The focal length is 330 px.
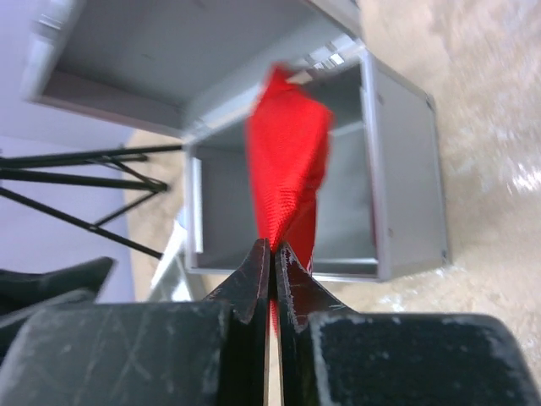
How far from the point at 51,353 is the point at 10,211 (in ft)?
3.087

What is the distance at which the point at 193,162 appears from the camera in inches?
15.74

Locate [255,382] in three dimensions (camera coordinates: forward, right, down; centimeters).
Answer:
(6.3, -0.4, 3.3)

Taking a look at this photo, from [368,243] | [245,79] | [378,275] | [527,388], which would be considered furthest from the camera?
[368,243]

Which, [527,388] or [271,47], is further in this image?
[271,47]

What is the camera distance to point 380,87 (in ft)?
0.758

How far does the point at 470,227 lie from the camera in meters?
0.279

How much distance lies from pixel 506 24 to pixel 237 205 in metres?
0.328

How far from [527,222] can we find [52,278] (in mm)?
417

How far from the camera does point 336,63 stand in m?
0.239

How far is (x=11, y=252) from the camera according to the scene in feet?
2.397

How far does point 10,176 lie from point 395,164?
0.555 metres

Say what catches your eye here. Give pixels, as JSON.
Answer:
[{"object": "red fabric", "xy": [286, 161]}]

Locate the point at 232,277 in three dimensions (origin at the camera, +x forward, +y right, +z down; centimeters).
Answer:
(9.8, -1.3, 2.0)

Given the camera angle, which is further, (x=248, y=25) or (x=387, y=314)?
(x=248, y=25)

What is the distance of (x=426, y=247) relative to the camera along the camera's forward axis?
0.258 meters

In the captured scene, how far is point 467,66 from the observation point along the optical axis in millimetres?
285

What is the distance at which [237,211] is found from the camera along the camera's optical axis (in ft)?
1.439
